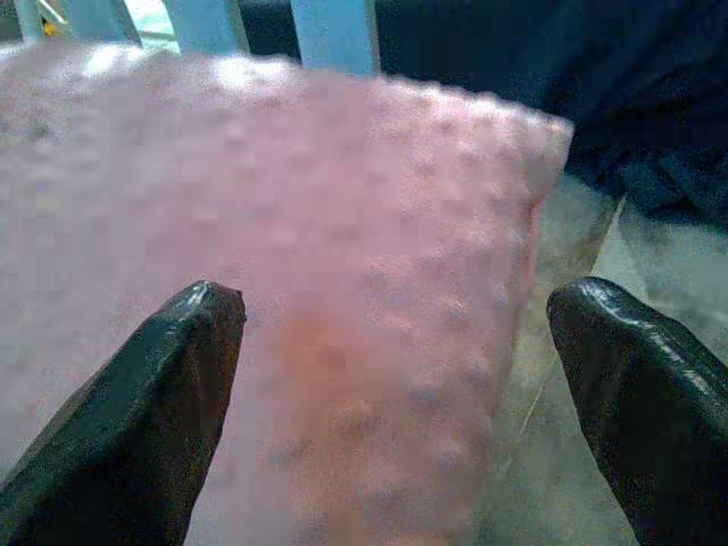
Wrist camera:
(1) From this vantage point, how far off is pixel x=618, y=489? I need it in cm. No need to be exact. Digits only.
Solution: 8
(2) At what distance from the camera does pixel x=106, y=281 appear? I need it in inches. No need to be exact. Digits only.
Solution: 6
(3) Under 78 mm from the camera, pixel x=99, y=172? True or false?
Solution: False.
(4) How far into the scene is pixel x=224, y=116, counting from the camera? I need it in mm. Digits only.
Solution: 189
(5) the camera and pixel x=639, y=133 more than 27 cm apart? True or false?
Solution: True.
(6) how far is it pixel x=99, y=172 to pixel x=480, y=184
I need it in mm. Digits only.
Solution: 146
